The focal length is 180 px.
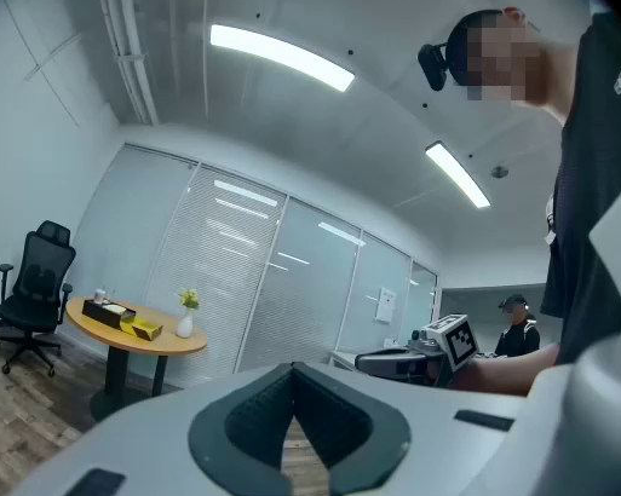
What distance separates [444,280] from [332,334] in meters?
2.737

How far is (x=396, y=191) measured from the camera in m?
3.055

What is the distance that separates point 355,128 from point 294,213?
1.476 meters

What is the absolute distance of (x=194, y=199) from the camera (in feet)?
5.591

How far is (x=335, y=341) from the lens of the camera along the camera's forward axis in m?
2.046

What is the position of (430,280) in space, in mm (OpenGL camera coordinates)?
(2247, -549, -3124)

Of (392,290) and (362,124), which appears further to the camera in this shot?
(392,290)

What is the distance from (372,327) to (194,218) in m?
2.566

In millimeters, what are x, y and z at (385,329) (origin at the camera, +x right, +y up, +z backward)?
(1108, -1150, -2418)

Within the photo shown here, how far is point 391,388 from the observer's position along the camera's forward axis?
7.2 cm

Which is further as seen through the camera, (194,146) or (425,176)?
(425,176)

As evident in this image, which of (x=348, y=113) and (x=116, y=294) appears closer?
(x=116, y=294)

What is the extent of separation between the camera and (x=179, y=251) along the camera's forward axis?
1543 mm

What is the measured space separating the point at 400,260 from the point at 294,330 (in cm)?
197.0

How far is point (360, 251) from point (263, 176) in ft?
5.146

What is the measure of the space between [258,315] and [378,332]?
5.529 ft

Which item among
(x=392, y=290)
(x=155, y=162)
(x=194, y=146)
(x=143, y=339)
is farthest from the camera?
(x=392, y=290)

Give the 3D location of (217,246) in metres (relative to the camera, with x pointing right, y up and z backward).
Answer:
(-0.945, 0.033, -1.716)

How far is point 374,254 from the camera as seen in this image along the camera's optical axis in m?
2.566

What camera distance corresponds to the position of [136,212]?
1409mm

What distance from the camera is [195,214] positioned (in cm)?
168.0

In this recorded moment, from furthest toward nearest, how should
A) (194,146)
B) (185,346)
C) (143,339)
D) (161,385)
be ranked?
(194,146) > (161,385) > (185,346) > (143,339)

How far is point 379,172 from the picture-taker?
9.404ft
